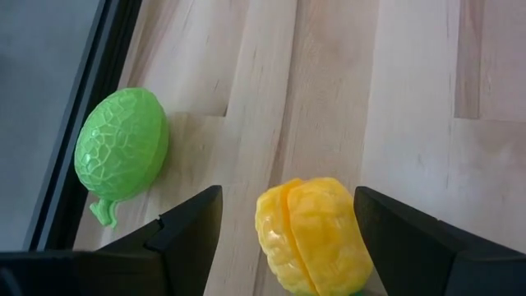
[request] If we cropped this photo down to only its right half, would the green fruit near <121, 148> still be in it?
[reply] No.
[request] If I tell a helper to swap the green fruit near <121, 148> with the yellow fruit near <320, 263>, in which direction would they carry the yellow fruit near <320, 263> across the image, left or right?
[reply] Left.
